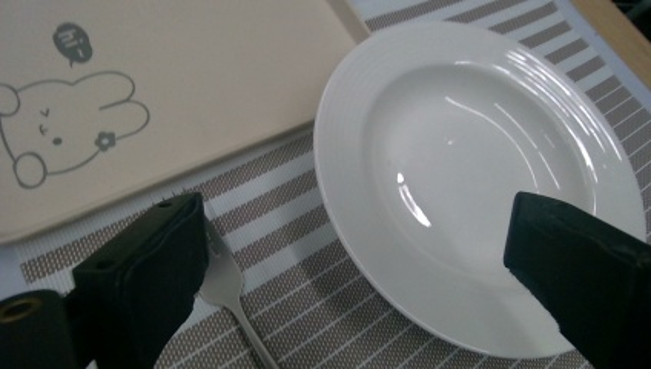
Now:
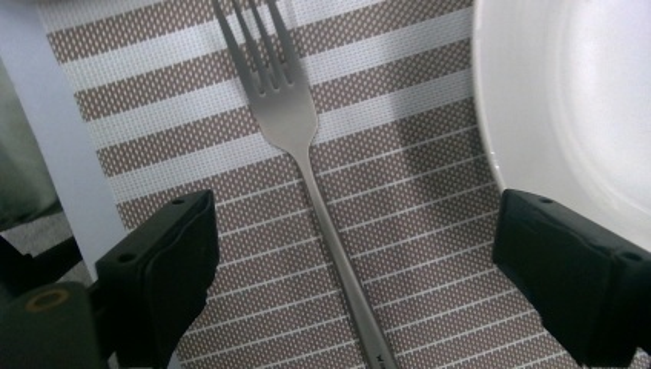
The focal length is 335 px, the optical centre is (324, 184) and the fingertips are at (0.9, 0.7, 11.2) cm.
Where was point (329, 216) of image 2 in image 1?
[267, 350]
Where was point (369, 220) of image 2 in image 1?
[299, 345]
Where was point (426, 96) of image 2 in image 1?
[314, 241]
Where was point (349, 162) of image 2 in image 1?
[272, 301]
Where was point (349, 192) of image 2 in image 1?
[278, 326]
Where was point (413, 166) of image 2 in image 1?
[321, 291]
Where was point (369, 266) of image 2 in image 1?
out of view
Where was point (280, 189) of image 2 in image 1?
[222, 339]
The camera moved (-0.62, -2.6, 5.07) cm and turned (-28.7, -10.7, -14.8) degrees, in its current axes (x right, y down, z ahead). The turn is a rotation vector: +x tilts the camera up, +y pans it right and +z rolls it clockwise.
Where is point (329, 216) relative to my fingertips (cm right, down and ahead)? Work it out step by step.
In image 1: (267, 350)
Lens distortion: small
With the camera's turn undone = (267, 350) rotated by (28.7, 10.7, 14.8) degrees = (318, 161)
Shift in y = 161 - 216 = -55 px
Pixels from centre = 161 - 184 = -23 px
Depth = (focal length · move down - pixels from centre · move ahead) / shift = (335 · (-2.6) - (-23) · 5.07) / (-55) = (-871 - (-116.61)) / (-55) = -754.39 / (-55) = 13.7 cm
Right of the camera = (x - centre x) · depth / focal length = (329 - 324) · 13.7 / 335 = 0.2 cm
Down from the camera = (y - centre y) · depth / focal length = (216 - 184) · 13.7 / 335 = 1.3 cm
Offset = (right, down, depth) - fingertips = (0.2, 1.3, 13.7) - (0.9, 0.7, 11.2) = (-0.7, 0.6, 2.5) cm
Is that point where the fingertips would close? no
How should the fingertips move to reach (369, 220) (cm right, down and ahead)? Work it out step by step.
In image 1: (299, 345)
Lens distortion: small
With the camera's turn undone = (299, 345) rotated by (28.7, 10.7, 14.8) degrees = (346, 165)
Shift in y = 165 - 220 = -55 px
Pixels from centre = 165 - 184 = -19 px
Depth = (focal length · move down - pixels from centre · move ahead) / shift = (335 · (-2.6) - (-19) · 5.07) / (-55) = (-871 - (-96.33)) / (-55) = -774.67 / (-55) = 14.1 cm
Right of the camera = (x - centre x) · depth / focal length = (369 - 324) · 14.1 / 335 = 1.9 cm
Down from the camera = (y - centre y) · depth / focal length = (220 - 184) · 14.1 / 335 = 1.5 cm
Offset = (right, down, depth) - fingertips = (1.9, 1.5, 14.1) - (0.9, 0.7, 11.2) = (1.0, 0.8, 2.9) cm
Is that point where the fingertips would close? no
